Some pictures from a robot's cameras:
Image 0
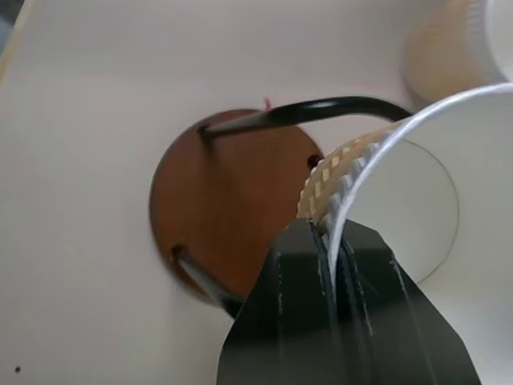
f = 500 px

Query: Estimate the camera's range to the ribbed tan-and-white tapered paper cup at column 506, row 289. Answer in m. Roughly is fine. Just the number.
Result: 0.13
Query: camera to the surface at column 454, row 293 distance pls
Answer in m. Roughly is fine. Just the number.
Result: 0.15
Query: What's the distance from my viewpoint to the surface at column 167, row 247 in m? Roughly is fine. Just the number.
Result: 0.26
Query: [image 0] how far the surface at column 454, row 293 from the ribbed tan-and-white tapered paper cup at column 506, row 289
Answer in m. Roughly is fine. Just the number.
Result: 0.02
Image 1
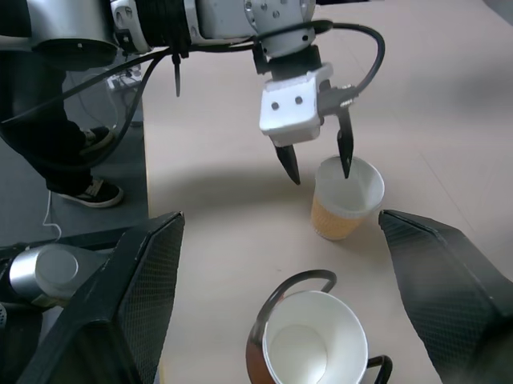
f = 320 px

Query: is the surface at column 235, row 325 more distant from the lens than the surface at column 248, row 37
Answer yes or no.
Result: Yes
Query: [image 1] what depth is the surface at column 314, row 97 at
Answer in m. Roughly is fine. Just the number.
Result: 0.23
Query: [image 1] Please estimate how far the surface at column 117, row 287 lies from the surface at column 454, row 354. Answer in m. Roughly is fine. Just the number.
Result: 0.07
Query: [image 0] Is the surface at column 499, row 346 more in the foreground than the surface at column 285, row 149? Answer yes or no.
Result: Yes
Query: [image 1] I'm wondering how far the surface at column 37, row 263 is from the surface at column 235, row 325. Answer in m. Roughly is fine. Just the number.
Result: 0.25
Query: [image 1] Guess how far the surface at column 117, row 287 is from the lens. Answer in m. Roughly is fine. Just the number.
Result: 0.06
